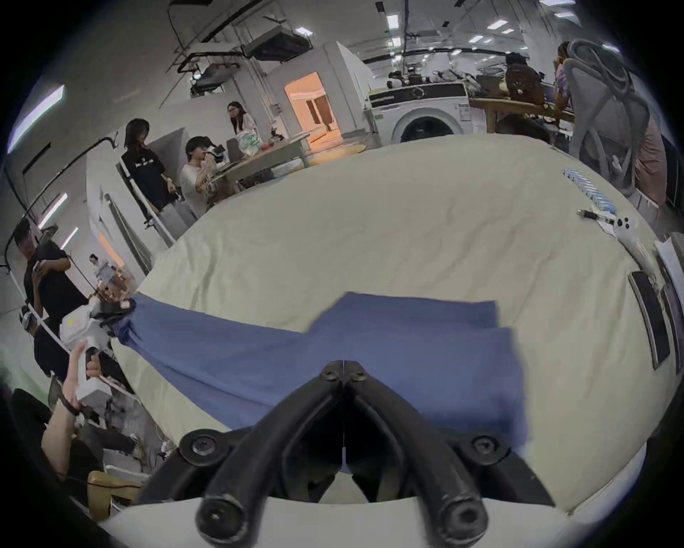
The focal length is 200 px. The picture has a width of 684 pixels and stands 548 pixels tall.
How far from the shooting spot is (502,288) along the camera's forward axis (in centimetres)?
17.6

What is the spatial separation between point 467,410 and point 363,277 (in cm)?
19.0

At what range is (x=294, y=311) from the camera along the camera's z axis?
25.5 cm

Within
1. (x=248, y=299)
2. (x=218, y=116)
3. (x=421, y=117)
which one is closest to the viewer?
(x=248, y=299)

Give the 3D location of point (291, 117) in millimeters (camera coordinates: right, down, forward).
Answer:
(-1480, -4623, 4690)

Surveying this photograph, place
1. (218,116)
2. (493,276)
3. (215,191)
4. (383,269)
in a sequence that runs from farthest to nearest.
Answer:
(218,116) > (215,191) > (383,269) > (493,276)

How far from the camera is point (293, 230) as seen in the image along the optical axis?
0.42 metres

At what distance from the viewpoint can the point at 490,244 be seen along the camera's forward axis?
0.22 meters

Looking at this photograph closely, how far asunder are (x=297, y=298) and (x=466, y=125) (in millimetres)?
1325

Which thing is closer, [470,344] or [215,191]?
[470,344]

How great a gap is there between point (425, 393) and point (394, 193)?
377 mm

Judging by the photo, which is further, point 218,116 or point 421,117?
point 218,116

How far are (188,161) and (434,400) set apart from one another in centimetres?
216.5

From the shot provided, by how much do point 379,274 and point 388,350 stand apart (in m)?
0.10

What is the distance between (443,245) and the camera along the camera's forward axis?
25.0 centimetres

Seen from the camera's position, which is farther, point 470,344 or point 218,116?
point 218,116

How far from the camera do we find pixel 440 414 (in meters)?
0.12

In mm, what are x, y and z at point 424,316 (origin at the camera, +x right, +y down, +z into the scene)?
(82, 43, 189)

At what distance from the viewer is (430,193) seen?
354 millimetres

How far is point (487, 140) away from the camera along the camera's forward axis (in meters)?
0.56

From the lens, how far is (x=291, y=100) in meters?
4.34

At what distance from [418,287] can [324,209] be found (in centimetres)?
31.1

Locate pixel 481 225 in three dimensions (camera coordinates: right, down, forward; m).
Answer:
(0.208, -0.073, 0.250)
